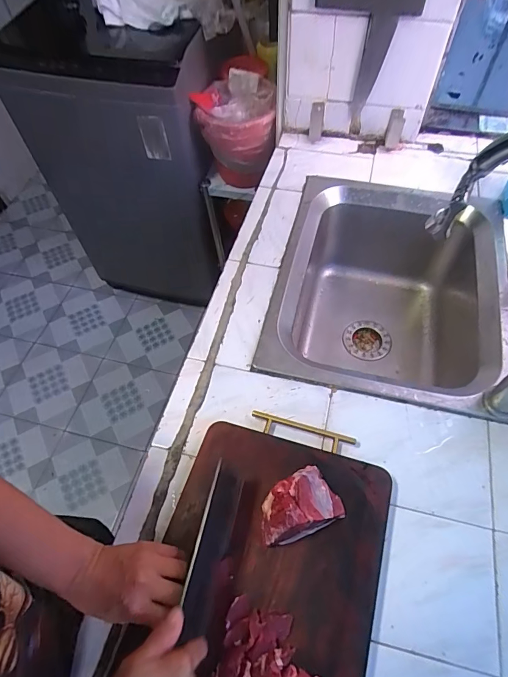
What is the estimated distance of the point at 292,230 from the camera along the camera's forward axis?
761 mm

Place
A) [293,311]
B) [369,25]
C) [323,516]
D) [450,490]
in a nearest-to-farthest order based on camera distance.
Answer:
1. [323,516]
2. [450,490]
3. [293,311]
4. [369,25]

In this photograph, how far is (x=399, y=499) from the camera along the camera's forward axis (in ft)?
1.610

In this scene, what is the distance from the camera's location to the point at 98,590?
366 mm

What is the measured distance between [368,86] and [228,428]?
776 millimetres

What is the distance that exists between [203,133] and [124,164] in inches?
12.47

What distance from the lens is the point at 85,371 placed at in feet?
4.639

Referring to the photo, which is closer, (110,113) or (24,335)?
(110,113)

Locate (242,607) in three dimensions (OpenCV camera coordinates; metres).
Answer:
(-0.012, 0.296, 0.411)

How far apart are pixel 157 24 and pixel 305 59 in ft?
1.216

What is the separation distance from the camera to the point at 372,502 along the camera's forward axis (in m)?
0.466

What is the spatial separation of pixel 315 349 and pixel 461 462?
0.407 metres

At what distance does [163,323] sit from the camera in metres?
1.515

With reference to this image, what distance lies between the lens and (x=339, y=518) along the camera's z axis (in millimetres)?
456

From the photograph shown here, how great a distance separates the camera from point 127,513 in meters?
0.497

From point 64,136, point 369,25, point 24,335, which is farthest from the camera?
point 24,335

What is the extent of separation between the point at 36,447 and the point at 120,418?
0.275 meters

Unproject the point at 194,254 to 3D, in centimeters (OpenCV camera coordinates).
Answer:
(-20.5, -28.5, 135.8)

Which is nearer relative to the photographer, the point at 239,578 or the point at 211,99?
the point at 239,578

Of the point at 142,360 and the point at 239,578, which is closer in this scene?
the point at 239,578

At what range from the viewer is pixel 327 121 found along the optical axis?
905 mm

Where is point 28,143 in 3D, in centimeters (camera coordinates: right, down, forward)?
(-64.0, -55.3, 114.5)

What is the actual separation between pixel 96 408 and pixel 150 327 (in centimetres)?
36.0
